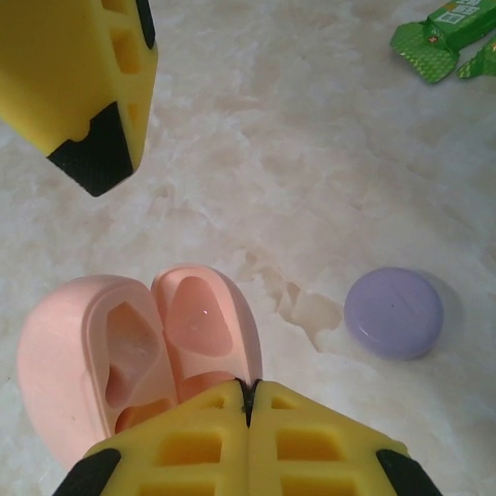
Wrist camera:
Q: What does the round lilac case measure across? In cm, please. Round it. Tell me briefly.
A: The round lilac case measures 5 centimeters across.
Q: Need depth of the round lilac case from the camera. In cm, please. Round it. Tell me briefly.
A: The round lilac case lies at roughly 20 centimeters from the camera.
